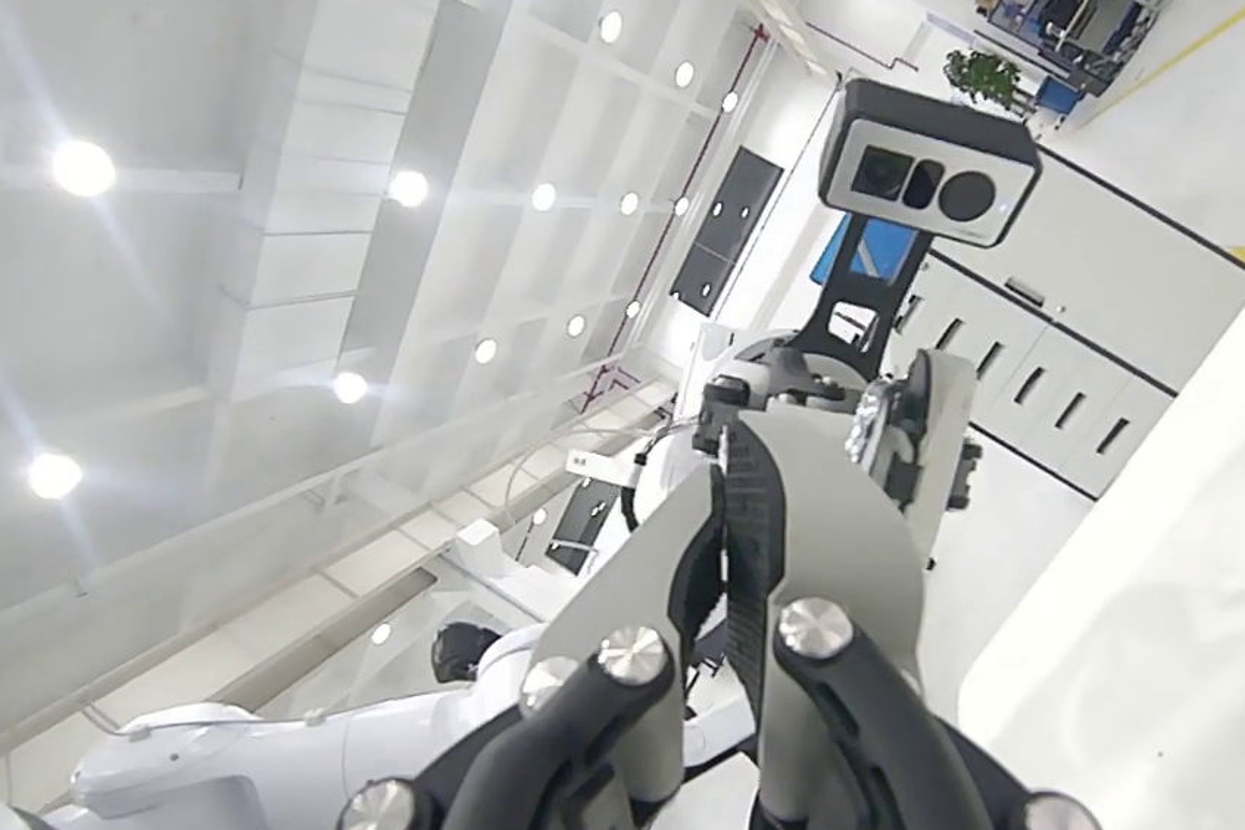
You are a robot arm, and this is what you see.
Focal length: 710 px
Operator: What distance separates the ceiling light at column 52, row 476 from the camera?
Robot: 313.8 cm.
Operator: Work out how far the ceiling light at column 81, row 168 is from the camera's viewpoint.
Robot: 262.6 cm.
